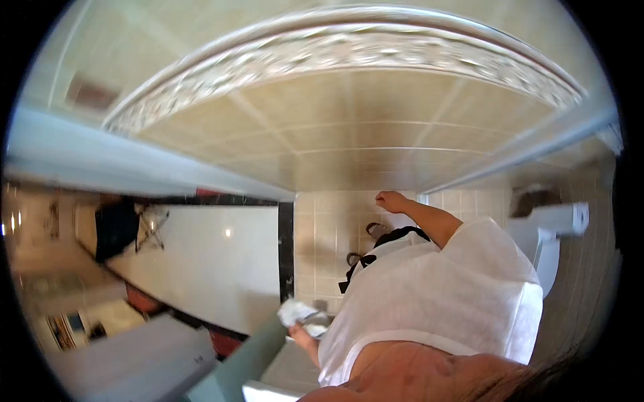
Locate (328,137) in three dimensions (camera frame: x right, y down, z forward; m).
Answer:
(0.029, -0.140, 0.433)

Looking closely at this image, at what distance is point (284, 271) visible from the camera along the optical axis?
4.642 feet

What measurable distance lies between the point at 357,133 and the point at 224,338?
2088 mm

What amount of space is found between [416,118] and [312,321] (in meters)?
0.620

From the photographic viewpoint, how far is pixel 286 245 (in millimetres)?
1432

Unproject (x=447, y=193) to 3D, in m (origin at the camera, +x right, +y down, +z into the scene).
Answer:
(0.907, -0.056, 1.196)

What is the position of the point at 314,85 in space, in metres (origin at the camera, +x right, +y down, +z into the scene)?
(-0.001, -0.153, 0.240)

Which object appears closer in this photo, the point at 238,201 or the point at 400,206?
the point at 400,206

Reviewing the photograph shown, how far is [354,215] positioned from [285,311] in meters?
0.865

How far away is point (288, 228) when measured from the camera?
143.2cm

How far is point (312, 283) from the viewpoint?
137.3cm

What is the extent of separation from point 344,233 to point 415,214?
882 millimetres

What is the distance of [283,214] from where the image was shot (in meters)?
1.447

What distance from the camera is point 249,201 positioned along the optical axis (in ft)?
4.949

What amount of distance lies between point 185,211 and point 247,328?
1194 mm

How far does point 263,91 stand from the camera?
0.247m

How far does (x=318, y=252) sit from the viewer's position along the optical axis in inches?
54.52

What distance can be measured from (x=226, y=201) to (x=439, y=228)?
152.5 cm

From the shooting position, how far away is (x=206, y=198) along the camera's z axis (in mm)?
1560
